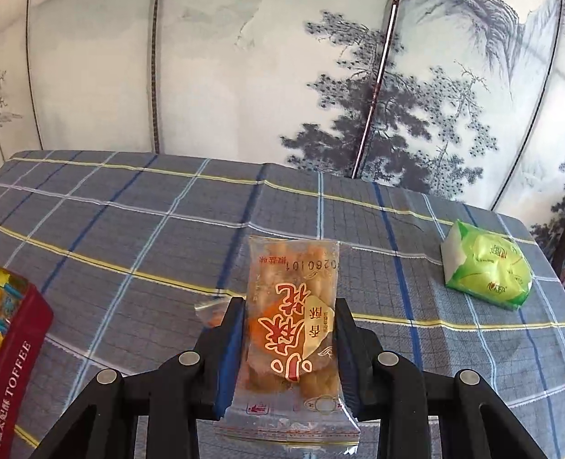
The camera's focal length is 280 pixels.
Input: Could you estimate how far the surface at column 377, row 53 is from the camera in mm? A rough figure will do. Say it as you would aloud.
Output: Four hundred fifty-nine millimetres.
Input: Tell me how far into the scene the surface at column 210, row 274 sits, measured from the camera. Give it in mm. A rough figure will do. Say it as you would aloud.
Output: Two hundred ninety-three millimetres.
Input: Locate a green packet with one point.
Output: column 488, row 270
